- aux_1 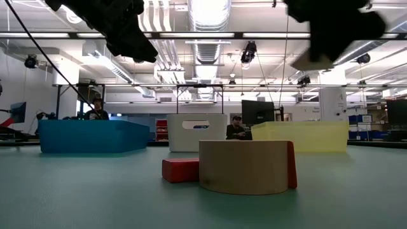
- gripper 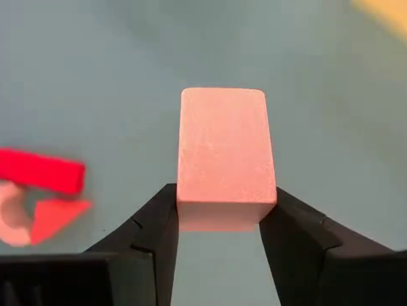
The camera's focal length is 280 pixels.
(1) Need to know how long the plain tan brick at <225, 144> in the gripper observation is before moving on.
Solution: 5 cm
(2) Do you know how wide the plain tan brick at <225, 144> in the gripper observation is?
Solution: 3 cm
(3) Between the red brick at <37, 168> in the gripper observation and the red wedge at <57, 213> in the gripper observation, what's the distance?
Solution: 5 cm
